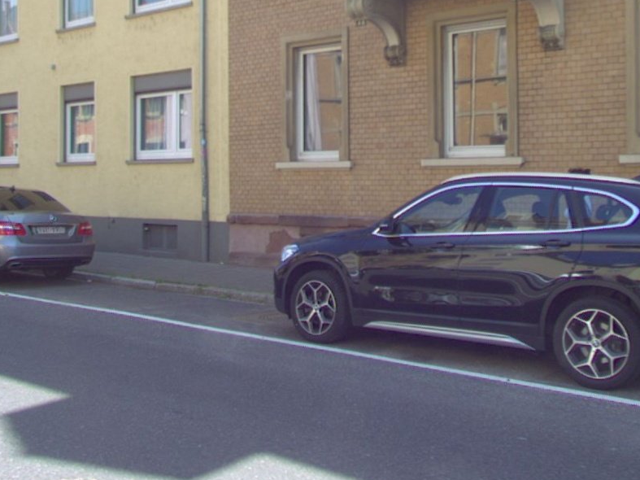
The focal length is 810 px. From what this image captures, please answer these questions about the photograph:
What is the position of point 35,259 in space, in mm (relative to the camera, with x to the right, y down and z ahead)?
(-4079, 268, 11649)

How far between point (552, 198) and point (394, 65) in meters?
4.34

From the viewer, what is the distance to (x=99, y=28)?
627 inches

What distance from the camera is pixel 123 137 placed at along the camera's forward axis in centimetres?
1559

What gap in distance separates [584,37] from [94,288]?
25.8 feet

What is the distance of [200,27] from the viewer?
14.0 meters

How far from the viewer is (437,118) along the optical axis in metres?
11.2

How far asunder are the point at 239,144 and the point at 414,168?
11.5ft

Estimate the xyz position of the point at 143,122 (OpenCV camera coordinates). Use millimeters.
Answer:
(-3470, -2241, 15739)

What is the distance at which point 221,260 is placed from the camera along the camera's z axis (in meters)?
14.0

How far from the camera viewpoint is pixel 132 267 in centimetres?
1435

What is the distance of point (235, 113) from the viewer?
1363 centimetres

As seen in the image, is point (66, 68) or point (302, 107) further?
point (66, 68)

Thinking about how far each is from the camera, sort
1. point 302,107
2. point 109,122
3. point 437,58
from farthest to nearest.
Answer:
point 109,122, point 302,107, point 437,58

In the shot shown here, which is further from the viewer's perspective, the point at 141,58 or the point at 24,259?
the point at 141,58

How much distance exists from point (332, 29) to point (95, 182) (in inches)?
254

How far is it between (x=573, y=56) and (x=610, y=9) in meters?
0.68

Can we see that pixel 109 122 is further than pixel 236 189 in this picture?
Yes

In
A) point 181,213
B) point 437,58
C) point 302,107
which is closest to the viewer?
point 437,58

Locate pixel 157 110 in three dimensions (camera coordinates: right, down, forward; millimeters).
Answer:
(-3189, -2471, 15697)

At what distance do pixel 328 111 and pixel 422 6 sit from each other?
3343 mm

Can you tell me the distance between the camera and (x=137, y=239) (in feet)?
50.6

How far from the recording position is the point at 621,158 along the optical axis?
380 inches
